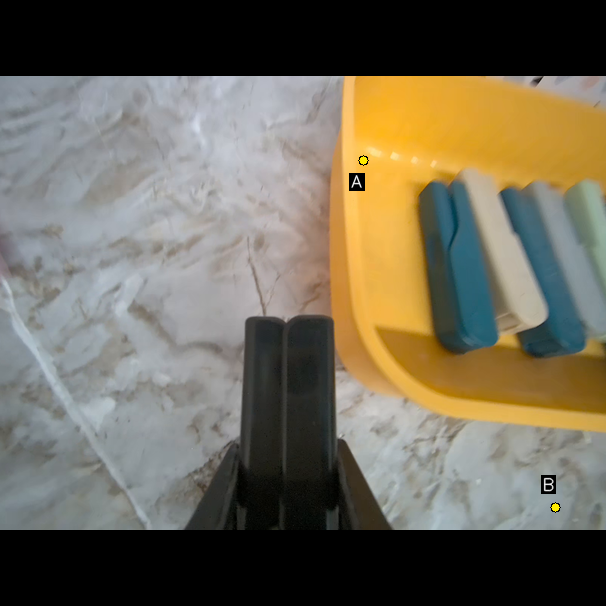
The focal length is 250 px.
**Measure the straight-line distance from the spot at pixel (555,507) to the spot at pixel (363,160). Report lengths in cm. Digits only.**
28.9

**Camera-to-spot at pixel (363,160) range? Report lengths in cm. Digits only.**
24.4

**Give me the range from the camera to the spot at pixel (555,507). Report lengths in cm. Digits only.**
19.1

